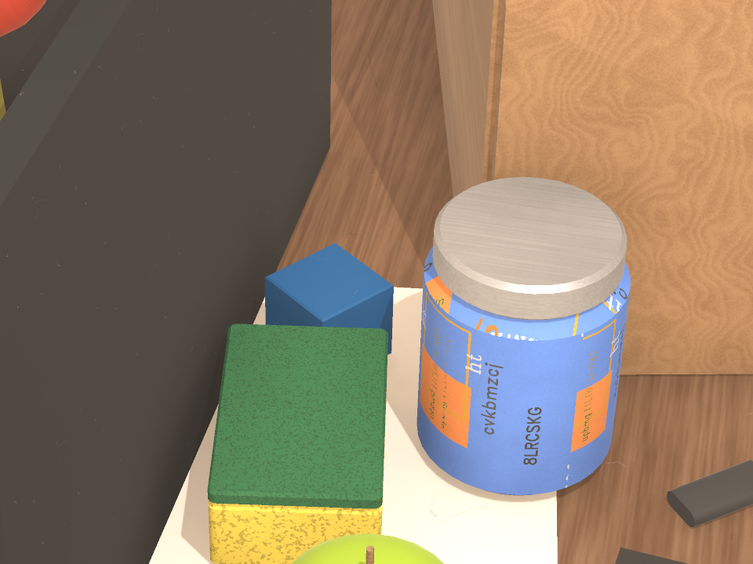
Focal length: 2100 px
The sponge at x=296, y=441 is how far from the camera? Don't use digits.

Seventy-four centimetres

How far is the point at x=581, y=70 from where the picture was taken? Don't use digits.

Seventy-four centimetres

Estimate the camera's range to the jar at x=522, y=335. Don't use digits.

Seventy-two centimetres

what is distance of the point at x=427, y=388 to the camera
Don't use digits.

Seventy-six centimetres

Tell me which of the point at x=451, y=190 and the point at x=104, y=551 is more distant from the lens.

The point at x=451, y=190

